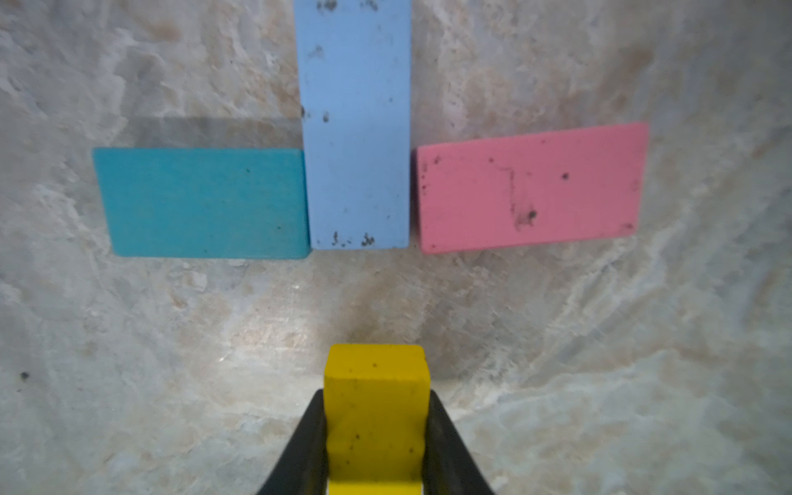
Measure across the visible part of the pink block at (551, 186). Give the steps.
Physical size ~ 6.1 cm
Edges: (416, 199), (642, 178)
Apparent size = sqrt((642 - 416)**2 + (199 - 178)**2) = 227 px
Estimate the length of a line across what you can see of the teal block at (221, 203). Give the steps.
Physical size ~ 5.9 cm
Edges: (103, 203), (306, 204)
Apparent size = sqrt((306 - 103)**2 + (204 - 203)**2) = 203 px
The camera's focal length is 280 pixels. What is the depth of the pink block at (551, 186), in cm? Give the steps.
Depth = focal length * physical size / apparent size = 280 * 6.1 / 227 = 7.5 cm
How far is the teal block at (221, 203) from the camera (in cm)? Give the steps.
Depth = focal length * physical size / apparent size = 280 * 5.9 / 203 = 8.1 cm
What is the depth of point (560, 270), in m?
0.10
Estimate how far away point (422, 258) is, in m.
0.10
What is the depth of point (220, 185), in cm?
7.8
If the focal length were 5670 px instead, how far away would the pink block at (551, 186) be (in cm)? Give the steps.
Depth = focal length * physical size / apparent size = 5670 * 6.1 / 227 = 152.4 cm
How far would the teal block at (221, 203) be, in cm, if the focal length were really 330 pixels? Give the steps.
Depth = focal length * physical size / apparent size = 330 * 5.9 / 203 = 9.6 cm
